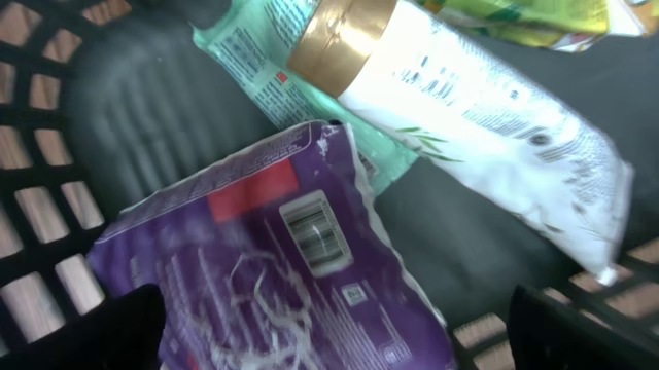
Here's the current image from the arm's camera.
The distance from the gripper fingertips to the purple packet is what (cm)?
About 4.9 centimeters.
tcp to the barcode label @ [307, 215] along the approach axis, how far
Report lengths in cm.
About 4.3 centimeters.
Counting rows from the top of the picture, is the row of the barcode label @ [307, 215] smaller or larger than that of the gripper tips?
Smaller.
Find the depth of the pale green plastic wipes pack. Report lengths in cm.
About 17.3 centimeters.
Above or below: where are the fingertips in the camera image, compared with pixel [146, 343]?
Above.
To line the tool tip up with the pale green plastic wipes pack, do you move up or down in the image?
Up.
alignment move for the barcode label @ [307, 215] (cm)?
Left: 0.9 centimeters and up: 0.4 centimeters.
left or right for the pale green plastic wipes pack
Left.
